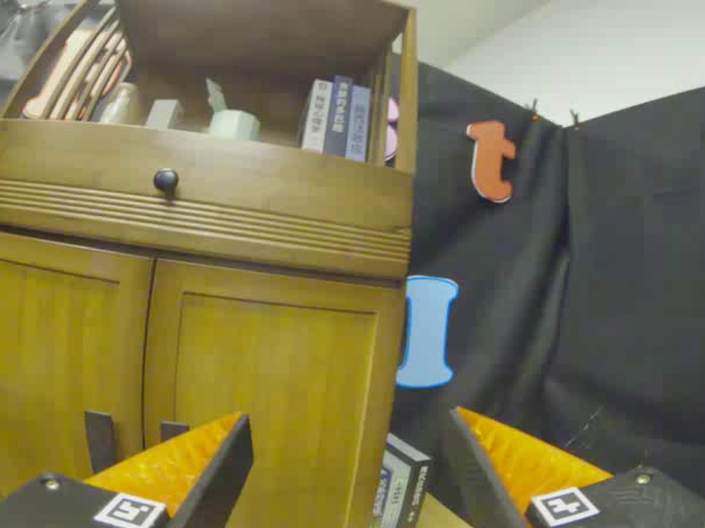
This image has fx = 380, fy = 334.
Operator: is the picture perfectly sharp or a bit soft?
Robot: it's a bit soft, with fine details like small print looking blurry.
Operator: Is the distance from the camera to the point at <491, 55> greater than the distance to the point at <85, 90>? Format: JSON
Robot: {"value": true}
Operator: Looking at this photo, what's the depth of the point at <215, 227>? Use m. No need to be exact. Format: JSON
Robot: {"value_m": 0.38}
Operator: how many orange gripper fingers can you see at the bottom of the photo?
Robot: two of them
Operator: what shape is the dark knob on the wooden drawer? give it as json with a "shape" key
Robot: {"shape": "round"}
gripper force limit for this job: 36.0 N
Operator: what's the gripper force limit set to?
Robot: 36.0 N
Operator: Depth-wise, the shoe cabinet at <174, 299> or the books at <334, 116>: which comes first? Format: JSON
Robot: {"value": "shoe cabinet"}
